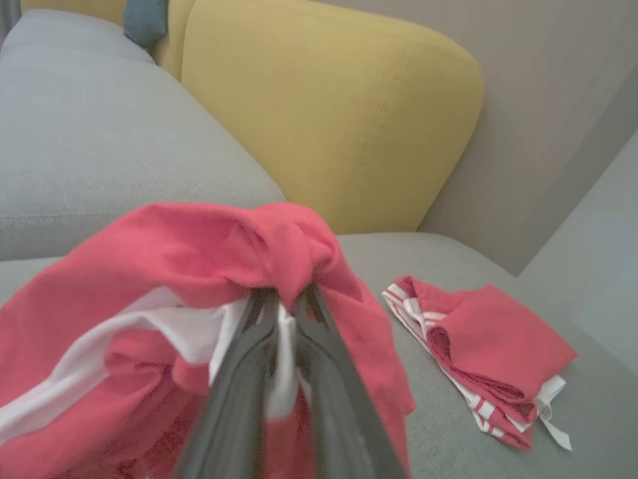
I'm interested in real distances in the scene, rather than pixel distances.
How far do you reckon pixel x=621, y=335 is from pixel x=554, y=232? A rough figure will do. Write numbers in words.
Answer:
twenty-seven centimetres
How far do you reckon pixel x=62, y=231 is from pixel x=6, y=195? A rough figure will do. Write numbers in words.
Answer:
eight centimetres
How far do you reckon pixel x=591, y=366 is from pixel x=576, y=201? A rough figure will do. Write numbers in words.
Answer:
fifty centimetres
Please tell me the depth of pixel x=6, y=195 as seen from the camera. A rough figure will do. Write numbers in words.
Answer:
thirty-seven centimetres
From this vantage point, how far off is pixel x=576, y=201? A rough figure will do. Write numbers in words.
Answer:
eighty-one centimetres
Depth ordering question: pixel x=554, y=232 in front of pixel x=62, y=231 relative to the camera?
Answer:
nope
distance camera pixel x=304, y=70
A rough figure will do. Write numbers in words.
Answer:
sixty-six centimetres
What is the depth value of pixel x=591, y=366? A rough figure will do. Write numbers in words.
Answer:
forty-four centimetres
